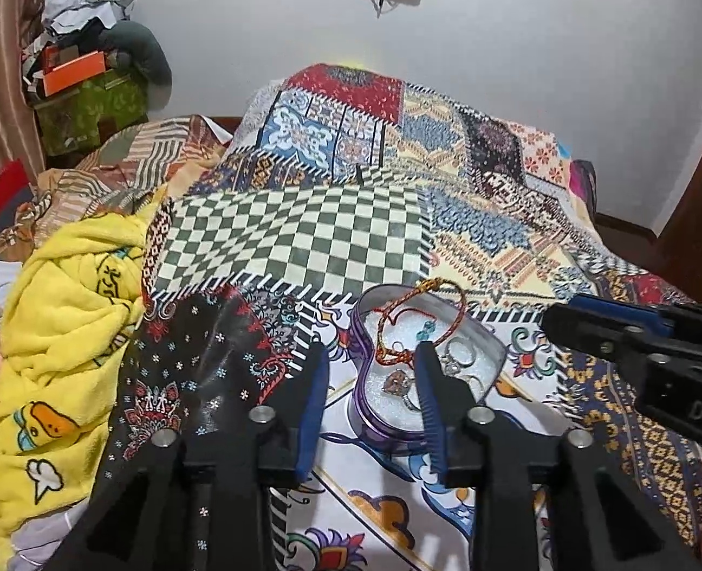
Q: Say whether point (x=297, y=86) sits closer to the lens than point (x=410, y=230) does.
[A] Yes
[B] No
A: [B]
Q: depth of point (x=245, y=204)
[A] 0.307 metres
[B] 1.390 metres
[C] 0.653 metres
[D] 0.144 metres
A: [A]
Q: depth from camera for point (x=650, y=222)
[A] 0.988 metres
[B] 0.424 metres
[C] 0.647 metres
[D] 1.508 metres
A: [D]
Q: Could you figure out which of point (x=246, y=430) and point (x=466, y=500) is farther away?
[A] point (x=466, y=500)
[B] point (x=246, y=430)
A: [A]
